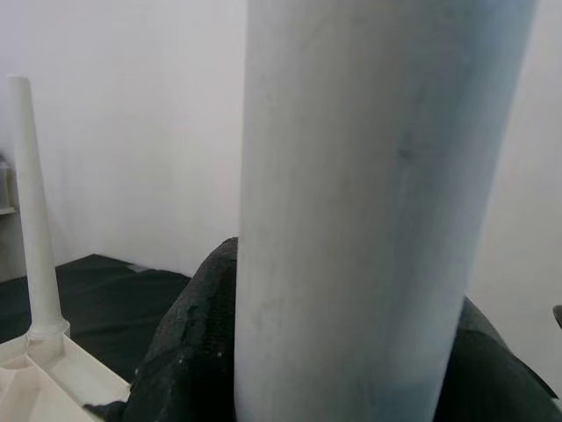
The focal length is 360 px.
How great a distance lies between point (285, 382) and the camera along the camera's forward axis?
0.057m

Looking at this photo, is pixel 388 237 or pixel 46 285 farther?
pixel 46 285

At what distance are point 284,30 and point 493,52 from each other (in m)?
0.033

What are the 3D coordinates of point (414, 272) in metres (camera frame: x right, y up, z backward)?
(0.022, -0.011, -0.061)

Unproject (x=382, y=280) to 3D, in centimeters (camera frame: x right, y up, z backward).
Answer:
(1.6, -1.2, -6.0)

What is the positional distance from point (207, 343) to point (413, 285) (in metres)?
0.037

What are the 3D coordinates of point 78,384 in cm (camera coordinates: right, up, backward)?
(-27.9, -23.4, -47.2)

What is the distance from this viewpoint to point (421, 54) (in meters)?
0.052

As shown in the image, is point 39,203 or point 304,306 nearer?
point 304,306

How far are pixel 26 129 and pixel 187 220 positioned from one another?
0.381m

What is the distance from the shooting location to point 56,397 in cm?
44.9

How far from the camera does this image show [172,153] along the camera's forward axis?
802 millimetres

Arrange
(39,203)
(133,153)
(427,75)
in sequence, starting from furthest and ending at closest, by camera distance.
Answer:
(133,153) → (39,203) → (427,75)

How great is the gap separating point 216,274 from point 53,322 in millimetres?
593

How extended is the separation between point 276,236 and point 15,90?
0.595 metres

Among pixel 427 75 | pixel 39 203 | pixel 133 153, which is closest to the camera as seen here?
pixel 427 75

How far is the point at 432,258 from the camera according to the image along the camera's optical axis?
62mm

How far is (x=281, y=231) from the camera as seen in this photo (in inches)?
2.39

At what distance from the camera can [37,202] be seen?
497mm

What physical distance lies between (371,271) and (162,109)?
2.705ft

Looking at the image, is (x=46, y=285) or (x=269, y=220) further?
(x=46, y=285)

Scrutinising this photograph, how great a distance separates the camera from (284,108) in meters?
0.057

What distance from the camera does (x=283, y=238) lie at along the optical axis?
61 mm
